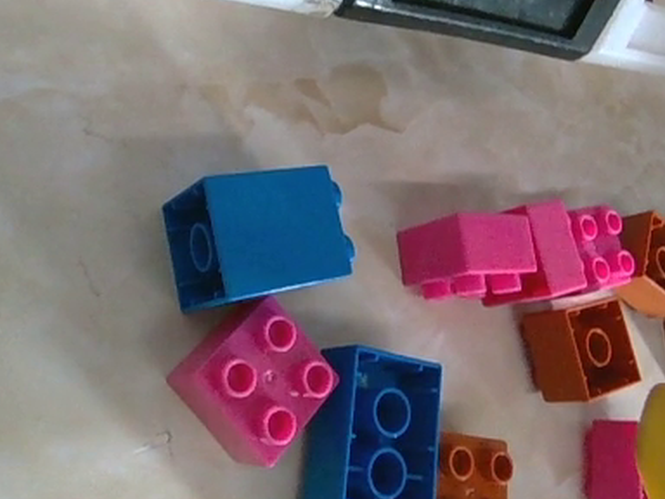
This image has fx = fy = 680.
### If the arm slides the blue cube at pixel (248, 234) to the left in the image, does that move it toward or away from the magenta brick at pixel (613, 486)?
Away from

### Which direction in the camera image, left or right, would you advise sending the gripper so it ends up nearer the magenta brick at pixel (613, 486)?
Right

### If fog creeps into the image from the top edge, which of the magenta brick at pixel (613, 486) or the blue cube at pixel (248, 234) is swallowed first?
The blue cube

